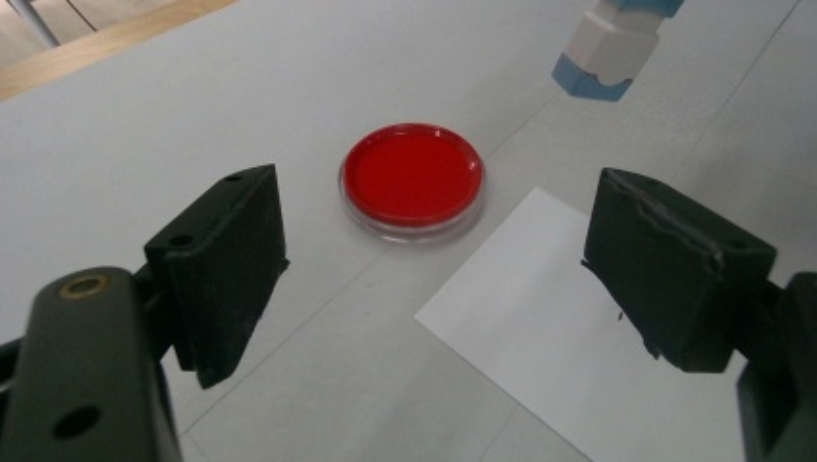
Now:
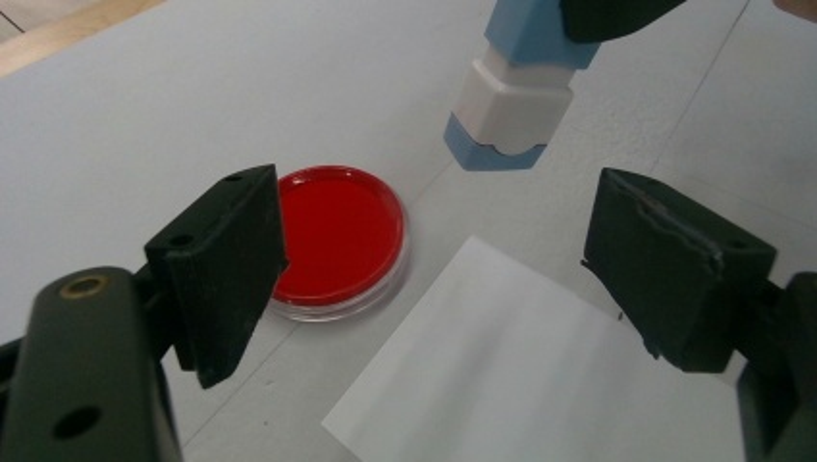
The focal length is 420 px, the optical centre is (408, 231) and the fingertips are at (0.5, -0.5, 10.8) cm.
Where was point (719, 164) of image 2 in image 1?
[757, 145]
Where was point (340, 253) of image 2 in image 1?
[426, 189]
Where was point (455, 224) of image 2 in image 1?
[523, 177]
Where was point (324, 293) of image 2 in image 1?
[412, 217]
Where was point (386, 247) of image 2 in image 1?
[465, 188]
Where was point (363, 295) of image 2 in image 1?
[446, 221]
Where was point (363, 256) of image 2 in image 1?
[446, 193]
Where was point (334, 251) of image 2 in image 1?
[421, 187]
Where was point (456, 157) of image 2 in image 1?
[563, 87]
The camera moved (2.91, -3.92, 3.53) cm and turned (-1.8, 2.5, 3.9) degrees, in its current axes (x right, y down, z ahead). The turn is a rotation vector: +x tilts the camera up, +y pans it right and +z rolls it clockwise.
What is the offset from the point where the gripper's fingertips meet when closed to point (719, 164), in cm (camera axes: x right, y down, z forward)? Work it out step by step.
Match in image 1: (757, 145)
Lens distortion: small
Without the rotation = (757, 145) rotated by (1.8, -2.5, -3.9) degrees = (723, 112)
Parallax in y = 112 − 164 = -52 px
Pixels from centre = 112 − 231 = -119 px
Depth = (focal length × move down − pixels from centre × move ahead) ÷ parallax = (420 × (-3.92) − (-119) × 3.53) ÷ (-52) = (-1646.4 − (-420.07)) ÷ (-52) = -1226.33 ÷ (-52) = 23.6 cm
Right of the camera ≈ 17.7 cm
Down from the camera ≈ -3.8 cm
Offset = (right, down, depth) − fingertips = (17.7, -3.8, 23.6) − (0.5, -0.5, 10.8) = (17.2, -3.3, 12.8) cm
Would closing now pinch that exact spot? no
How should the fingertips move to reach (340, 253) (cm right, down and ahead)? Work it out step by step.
Match in image 1: (426, 189)
Lens distortion: small
Without the rotation = (426, 189) rotated by (1.8, -2.5, -3.9) degrees = (404, 175)
Parallax in y = 175 − 253 = -78 px
Pixels from centre = 175 − 231 = -56 px
Depth = (focal length × move down − pixels from centre × move ahead) ÷ parallax = (420 × (-3.92) − (-56) × 3.53) ÷ (-78) = (-1646.4 − (-197.68)) ÷ (-78) = -1448.72 ÷ (-78) = 18.6 cm
Right of the camera = (x − centre x) × depth ÷ focal length = (340 − 408) × 18.6 ÷ 420 = -3.0 cm
Down from the camera = (y − centre y) × depth ÷ focal length = (253 − 231) × 18.6 ÷ 420 = 1.0 cm
Offset = (right, down, depth) − fingertips = (-3.0, 1.0, 18.6) − (0.5, -0.5, 10.8) = (-3.5, 1.5, 7.8) cm
Would closing now pinch that exact spot? no
